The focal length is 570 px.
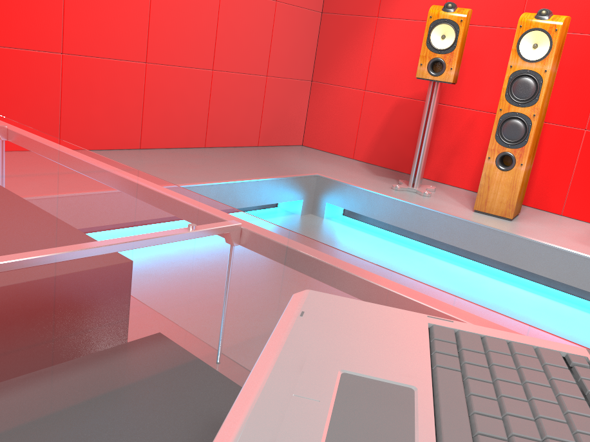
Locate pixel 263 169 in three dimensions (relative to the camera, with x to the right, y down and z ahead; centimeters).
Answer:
(-19, -30, 335)

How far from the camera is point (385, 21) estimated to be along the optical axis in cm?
391

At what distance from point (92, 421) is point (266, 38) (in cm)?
385

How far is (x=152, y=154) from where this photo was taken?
330 centimetres

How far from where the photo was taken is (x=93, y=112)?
3.11 metres

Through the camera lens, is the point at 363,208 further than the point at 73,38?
Yes

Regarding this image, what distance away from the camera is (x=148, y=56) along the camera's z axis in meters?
3.27

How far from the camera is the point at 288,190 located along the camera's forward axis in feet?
10.8

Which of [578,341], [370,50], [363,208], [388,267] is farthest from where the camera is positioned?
[370,50]

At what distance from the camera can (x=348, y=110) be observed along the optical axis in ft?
13.8

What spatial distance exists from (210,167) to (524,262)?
5.58 ft

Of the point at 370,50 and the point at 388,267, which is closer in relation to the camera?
the point at 388,267

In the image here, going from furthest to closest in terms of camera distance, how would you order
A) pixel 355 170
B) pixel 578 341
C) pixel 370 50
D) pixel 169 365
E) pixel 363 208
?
1. pixel 370 50
2. pixel 355 170
3. pixel 363 208
4. pixel 578 341
5. pixel 169 365

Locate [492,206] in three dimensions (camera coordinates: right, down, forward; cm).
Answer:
(104, -7, 301)

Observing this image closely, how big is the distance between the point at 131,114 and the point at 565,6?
2513mm

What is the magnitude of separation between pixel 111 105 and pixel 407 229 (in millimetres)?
1768

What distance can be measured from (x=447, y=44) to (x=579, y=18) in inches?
29.5

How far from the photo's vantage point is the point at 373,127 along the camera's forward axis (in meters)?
4.07

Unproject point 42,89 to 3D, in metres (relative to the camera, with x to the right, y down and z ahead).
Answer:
(-1.27, -0.66, 2.87)

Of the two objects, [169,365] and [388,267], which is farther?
[388,267]

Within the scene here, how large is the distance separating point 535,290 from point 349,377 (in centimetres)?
265

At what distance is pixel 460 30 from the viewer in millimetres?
3046

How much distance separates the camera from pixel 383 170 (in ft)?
13.0
